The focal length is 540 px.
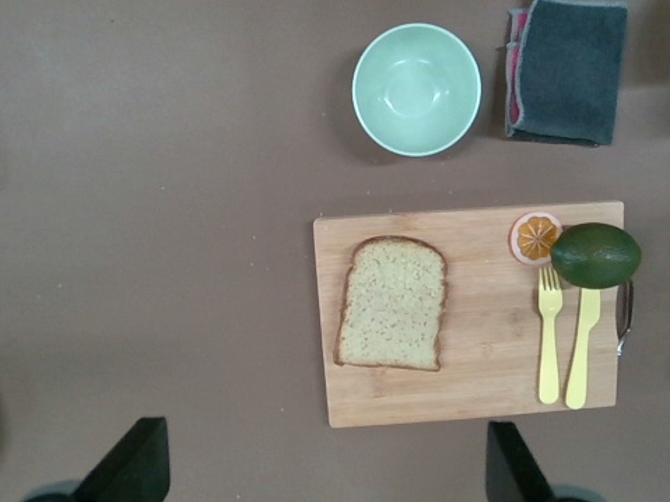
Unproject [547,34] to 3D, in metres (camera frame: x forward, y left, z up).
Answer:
(0.510, -0.208, 0.212)

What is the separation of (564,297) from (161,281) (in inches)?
17.12

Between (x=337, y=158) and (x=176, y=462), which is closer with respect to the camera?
(x=337, y=158)

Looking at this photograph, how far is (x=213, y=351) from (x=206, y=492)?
0.588 feet

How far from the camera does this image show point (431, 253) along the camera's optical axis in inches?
21.93

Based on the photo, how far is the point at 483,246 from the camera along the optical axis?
1.849 feet

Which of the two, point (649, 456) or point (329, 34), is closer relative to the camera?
point (329, 34)

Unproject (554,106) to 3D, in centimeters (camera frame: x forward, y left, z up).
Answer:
(51.5, -21.6, 14.2)

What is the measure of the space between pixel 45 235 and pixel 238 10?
0.31 m

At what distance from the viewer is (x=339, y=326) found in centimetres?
58.9

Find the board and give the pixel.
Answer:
(393, 393)

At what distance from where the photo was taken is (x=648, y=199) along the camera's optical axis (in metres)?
0.56

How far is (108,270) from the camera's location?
1.949ft

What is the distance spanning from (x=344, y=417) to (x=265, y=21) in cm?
42.9

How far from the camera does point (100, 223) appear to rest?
1.911ft

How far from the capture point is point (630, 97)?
538 mm

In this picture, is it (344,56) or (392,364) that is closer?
(344,56)

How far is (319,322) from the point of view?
602 mm
